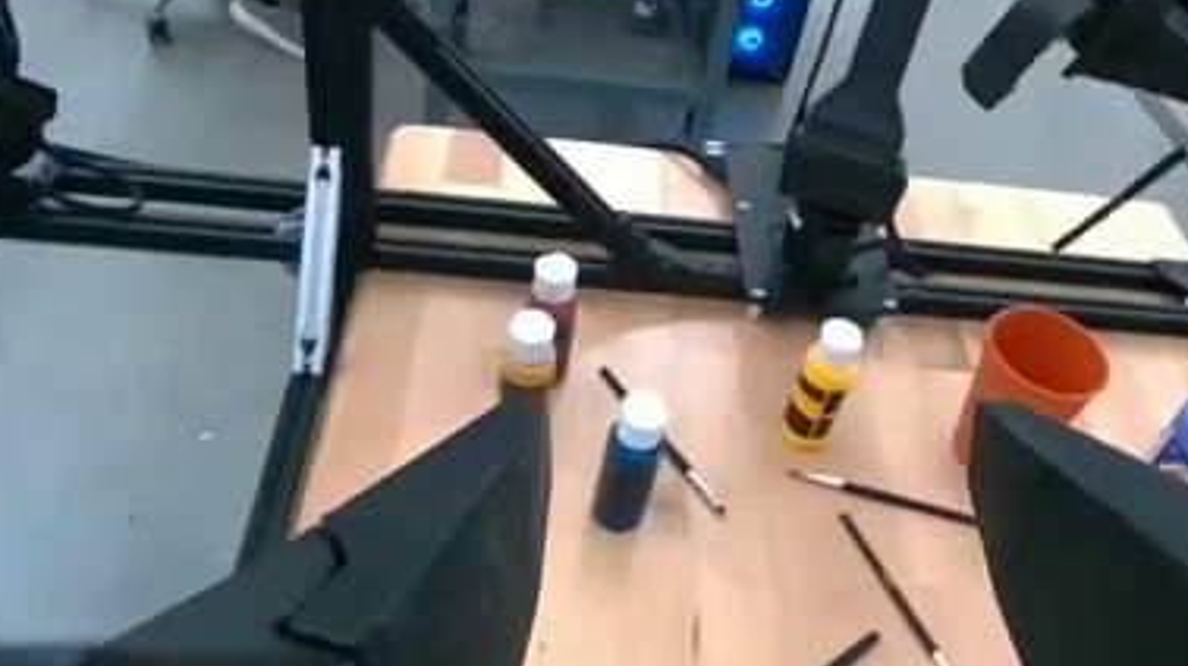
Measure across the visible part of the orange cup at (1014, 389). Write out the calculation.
True size ≈ 6.9 cm
Edge pixels: (975, 377), (1083, 411)
Size in the image = sqrt((1083 - 975)^2 + (411 - 377)^2) = 113 px
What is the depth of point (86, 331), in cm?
172.3
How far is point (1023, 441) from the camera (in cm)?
9.3
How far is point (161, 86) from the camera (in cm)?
226.6
